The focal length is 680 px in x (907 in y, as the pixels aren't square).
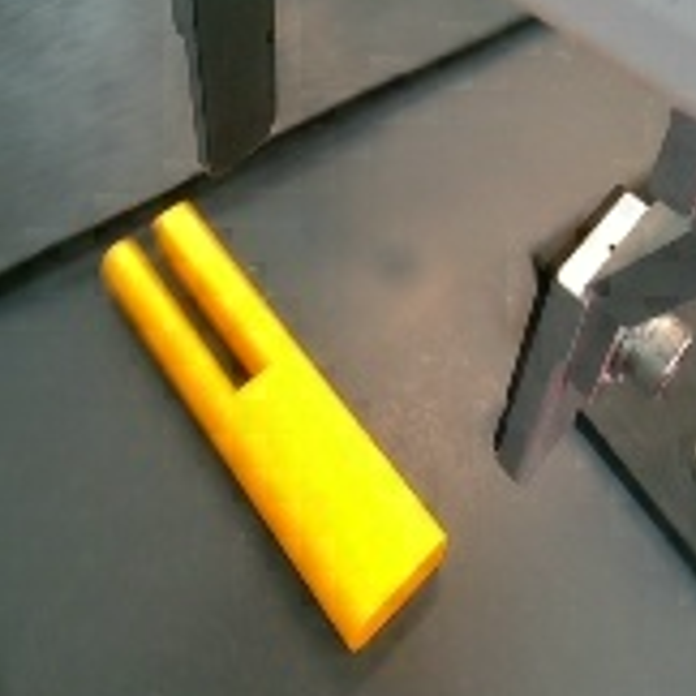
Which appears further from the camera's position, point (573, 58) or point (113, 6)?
point (573, 58)

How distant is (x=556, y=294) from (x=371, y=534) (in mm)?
117

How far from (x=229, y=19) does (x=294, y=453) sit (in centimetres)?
10.8

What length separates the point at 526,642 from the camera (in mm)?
207

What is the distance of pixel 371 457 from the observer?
220 mm

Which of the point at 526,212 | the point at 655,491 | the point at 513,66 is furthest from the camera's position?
the point at 513,66

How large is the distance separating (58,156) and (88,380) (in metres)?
0.072

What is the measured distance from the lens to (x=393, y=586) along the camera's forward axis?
19.7 cm

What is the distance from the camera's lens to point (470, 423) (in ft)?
0.810

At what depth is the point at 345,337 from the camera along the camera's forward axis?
0.264 m

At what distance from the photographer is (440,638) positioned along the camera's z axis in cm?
20.6

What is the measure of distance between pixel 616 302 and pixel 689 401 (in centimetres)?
17.4

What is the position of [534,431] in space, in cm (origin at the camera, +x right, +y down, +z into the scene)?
(3.2, 1.1, 11.6)

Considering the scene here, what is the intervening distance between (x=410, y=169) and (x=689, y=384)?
0.450ft

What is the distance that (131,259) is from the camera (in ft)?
0.848

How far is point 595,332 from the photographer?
102 mm

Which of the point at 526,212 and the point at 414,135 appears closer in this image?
the point at 526,212

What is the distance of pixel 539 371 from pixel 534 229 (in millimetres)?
203

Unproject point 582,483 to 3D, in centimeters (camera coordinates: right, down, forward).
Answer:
(8.2, 3.6, 23.7)

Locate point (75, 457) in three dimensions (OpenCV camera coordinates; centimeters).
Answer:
(-9.5, 2.9, 23.0)

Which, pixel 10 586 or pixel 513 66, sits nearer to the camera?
pixel 10 586

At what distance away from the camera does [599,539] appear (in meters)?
0.226

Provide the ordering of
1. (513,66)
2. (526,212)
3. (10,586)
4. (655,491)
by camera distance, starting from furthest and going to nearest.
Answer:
(513,66) > (526,212) > (655,491) > (10,586)
